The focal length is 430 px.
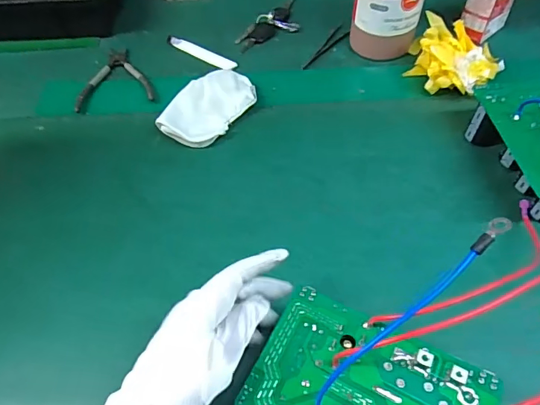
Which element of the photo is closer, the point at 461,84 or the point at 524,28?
the point at 461,84

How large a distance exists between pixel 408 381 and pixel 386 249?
0.150m

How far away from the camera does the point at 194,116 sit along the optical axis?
0.536 m

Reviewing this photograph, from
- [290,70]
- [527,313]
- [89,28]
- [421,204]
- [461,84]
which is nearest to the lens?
[527,313]

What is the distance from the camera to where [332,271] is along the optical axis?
42.9 cm

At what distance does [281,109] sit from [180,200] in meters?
0.183

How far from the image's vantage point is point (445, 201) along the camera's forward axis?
0.470 m

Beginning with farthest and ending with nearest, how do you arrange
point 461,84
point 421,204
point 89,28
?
point 89,28, point 461,84, point 421,204

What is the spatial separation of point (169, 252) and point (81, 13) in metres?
0.436

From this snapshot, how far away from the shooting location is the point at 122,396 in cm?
27.6

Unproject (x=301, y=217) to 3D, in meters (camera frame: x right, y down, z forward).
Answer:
(0.033, 0.017, 0.470)

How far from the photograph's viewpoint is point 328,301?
1.161ft

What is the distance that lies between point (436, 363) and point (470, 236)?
157 millimetres

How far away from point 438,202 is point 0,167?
1.653 feet

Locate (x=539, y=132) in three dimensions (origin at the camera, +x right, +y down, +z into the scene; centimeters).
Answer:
(27.0, -7.1, 45.4)

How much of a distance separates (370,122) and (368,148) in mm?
41

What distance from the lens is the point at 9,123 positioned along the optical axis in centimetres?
55.1

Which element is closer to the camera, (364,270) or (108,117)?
(364,270)

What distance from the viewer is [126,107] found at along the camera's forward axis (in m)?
0.569

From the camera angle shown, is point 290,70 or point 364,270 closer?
point 364,270

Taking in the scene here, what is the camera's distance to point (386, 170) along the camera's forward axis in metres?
0.501

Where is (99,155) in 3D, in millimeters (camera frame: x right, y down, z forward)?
(-209, -57, 515)

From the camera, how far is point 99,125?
550mm
